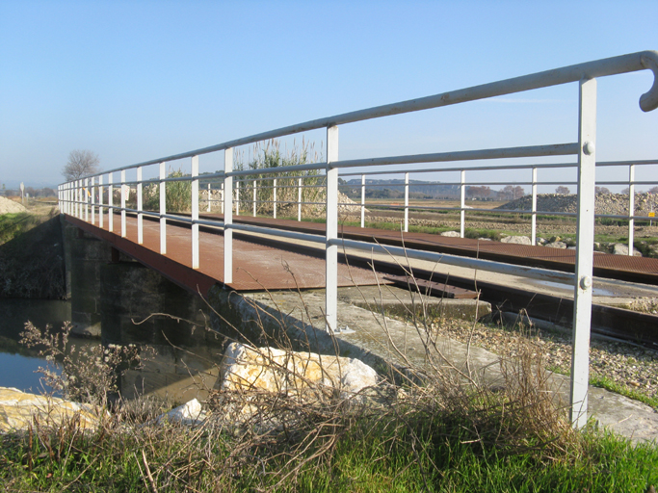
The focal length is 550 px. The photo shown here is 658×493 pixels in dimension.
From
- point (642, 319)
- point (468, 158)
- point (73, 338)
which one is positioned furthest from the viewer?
point (73, 338)

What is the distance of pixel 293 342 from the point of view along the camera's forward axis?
3.67m

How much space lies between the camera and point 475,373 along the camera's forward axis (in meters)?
2.27

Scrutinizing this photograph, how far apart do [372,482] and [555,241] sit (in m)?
9.66

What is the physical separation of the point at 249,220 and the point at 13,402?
1080cm

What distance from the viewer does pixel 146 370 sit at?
10.3 metres

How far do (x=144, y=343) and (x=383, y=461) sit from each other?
9.37 m

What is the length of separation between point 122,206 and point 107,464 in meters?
7.61

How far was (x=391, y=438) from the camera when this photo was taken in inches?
77.2

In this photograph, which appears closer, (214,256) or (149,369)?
(214,256)

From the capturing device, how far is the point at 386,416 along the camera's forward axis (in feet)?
7.18

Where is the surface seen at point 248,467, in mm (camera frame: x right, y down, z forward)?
(-287, 783, 1940)

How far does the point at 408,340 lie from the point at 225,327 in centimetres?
195

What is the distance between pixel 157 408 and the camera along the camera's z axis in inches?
113

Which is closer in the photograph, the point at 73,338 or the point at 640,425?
the point at 640,425

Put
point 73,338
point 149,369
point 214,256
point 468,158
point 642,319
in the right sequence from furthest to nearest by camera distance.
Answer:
point 73,338
point 149,369
point 214,256
point 642,319
point 468,158

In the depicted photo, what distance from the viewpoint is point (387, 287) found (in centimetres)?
468

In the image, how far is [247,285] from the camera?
448 cm

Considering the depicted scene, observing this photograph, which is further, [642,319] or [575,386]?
[642,319]

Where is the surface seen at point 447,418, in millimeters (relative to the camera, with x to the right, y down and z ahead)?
(442, 642, 2045)

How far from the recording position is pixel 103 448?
225cm

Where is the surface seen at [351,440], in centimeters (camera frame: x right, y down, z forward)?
(8, 71, 199)

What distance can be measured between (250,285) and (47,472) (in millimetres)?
2443
